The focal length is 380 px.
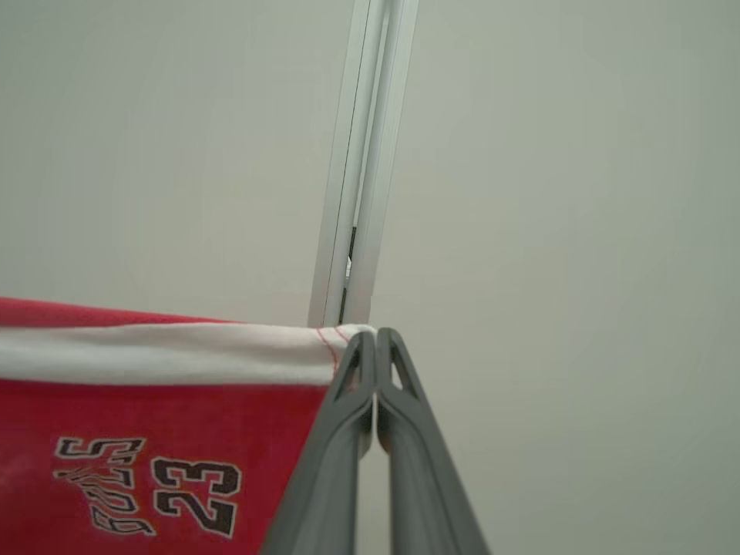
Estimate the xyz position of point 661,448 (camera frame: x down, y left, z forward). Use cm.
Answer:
(19.0, -32.5, 40.2)

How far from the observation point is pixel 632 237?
412 millimetres

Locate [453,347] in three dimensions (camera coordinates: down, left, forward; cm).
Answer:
(8.0, -9.6, 43.6)

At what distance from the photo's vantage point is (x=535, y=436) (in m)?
0.422

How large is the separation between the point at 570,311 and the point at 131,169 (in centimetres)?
55.0

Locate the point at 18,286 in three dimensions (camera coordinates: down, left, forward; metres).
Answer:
(0.011, 0.467, 0.495)

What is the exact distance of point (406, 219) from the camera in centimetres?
44.4

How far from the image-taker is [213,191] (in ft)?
1.535

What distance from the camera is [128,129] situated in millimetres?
482

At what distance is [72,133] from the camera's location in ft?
1.607

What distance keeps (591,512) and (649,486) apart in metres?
0.070

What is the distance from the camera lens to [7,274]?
0.497m

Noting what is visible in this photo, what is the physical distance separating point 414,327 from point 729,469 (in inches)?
15.07

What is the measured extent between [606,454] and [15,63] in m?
0.869

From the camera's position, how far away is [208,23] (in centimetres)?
47.2

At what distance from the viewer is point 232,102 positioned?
1.532 ft

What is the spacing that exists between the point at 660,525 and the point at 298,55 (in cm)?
67.6

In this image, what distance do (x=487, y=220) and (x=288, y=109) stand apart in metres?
0.264
